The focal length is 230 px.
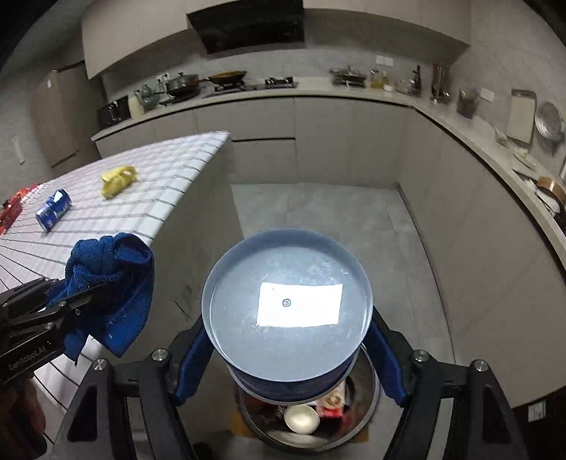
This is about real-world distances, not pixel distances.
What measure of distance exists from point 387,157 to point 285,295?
1802 mm

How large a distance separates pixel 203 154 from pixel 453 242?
45.32 inches

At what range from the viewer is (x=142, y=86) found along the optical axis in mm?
1739

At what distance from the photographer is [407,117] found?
4.321 ft

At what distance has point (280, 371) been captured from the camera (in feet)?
0.20

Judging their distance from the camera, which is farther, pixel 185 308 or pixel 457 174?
pixel 457 174

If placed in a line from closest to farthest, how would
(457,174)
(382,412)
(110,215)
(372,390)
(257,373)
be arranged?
(257,373)
(372,390)
(110,215)
(382,412)
(457,174)

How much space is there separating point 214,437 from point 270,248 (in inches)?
40.54

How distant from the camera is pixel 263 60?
160.3cm

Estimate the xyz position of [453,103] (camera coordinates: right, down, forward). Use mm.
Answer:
(1452, -1145, 1341)

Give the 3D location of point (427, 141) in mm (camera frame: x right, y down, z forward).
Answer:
(883, -569, 1131)

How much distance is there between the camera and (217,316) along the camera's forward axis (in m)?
0.08

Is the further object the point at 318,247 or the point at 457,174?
the point at 457,174

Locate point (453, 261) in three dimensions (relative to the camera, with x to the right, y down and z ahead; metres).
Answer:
(0.859, 0.139, 0.909)

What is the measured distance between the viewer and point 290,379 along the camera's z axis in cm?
6.0

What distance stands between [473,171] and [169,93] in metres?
2.24

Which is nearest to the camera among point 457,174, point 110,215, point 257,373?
point 257,373

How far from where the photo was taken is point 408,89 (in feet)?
4.61

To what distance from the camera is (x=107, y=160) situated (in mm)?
600

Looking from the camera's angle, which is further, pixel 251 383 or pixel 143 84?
pixel 143 84

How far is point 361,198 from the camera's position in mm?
1712

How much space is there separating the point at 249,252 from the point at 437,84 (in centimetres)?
224.4

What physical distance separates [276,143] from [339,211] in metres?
0.69
